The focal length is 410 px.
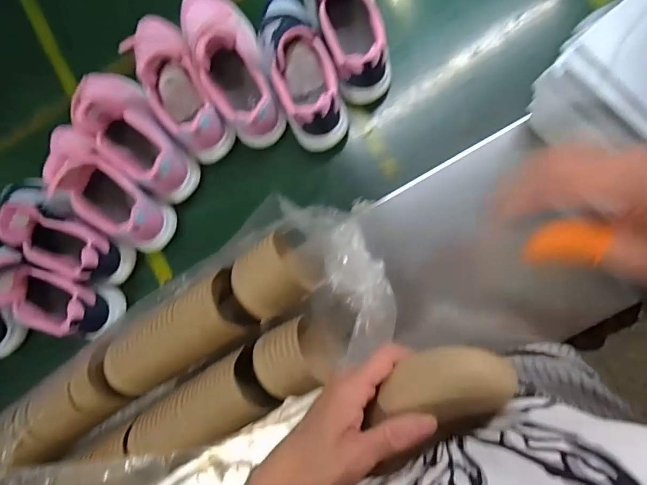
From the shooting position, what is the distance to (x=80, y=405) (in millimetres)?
422

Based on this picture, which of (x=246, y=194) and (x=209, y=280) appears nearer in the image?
(x=209, y=280)

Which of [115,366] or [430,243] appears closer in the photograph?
[115,366]

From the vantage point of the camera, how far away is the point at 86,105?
0.521 metres

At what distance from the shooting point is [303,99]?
0.578 meters

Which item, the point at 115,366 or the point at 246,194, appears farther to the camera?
the point at 246,194

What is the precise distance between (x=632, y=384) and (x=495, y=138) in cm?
102.7

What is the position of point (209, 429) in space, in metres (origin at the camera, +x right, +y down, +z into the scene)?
(-0.114, 0.187, 0.411)

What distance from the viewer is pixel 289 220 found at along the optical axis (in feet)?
1.529

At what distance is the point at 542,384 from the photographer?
1.237 ft

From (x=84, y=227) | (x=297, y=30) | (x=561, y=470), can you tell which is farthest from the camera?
(x=84, y=227)

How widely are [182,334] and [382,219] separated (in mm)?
287

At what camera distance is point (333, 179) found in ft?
1.969

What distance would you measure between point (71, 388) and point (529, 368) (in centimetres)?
47.7

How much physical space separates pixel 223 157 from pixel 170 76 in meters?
0.125

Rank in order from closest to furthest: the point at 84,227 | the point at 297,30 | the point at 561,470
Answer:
the point at 561,470
the point at 297,30
the point at 84,227

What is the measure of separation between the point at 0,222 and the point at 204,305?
0.307m

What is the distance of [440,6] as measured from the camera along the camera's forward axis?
2.146 ft

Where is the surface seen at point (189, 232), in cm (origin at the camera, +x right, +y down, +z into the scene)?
(-19.8, -1.5, 61.1)

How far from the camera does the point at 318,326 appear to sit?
55.6 centimetres

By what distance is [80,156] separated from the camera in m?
0.546

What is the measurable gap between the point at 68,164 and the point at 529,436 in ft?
1.889

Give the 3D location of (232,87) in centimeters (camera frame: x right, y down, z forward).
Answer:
(-12.9, -22.0, 58.4)
